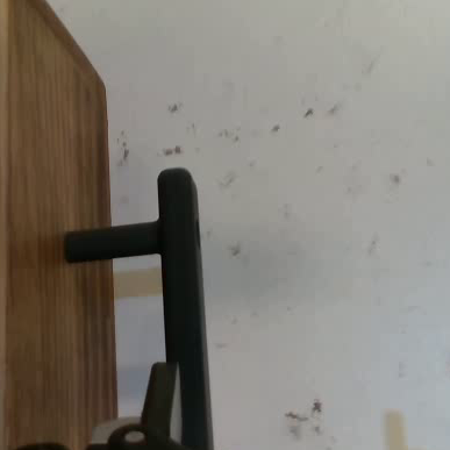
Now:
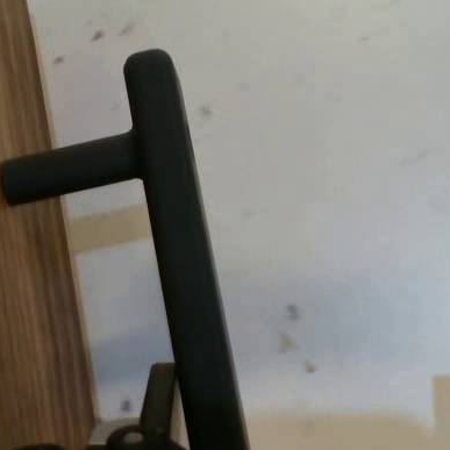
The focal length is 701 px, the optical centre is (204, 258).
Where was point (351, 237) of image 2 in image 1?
out of view
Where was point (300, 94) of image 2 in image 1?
out of view
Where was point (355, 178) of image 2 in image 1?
out of view
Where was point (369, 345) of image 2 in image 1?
out of view
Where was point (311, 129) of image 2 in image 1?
out of view
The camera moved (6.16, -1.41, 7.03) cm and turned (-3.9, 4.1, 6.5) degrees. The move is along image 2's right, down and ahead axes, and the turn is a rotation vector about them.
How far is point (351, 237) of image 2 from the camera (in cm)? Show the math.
Same point in image 1: out of view, so can't triangulate
Estimated depth: about 25.3 cm
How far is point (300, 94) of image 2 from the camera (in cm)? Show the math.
Same point in image 1: out of view, so can't triangulate
Estimated depth: about 26.5 cm
